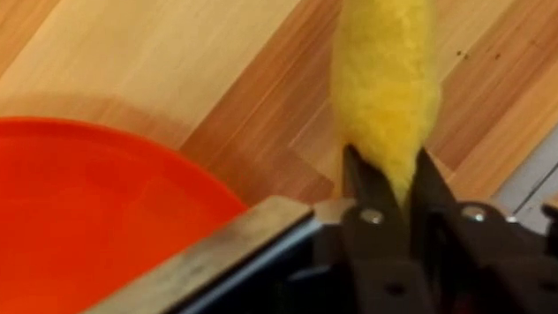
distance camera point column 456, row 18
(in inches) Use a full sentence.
The estimated depth of point column 456, row 18 from the camera is 9.0 inches.
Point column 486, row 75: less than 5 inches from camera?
No
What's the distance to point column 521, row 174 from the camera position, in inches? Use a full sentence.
From the lens, point column 521, row 174 is about 10.0 inches away.
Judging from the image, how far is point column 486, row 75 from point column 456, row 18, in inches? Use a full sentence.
A straight line from point column 486, row 75 to point column 456, row 18 would be 1.0 inches long.
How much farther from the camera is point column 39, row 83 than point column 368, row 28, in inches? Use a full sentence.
Taking point column 368, row 28 as the reference, point column 39, row 83 is farther away by 2.4 inches.
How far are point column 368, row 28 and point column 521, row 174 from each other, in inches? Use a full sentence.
Between point column 368, row 28 and point column 521, row 174, the distance is 5.1 inches.
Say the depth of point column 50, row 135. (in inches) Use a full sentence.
The camera's distance to point column 50, row 135 comes out to 8.4 inches.
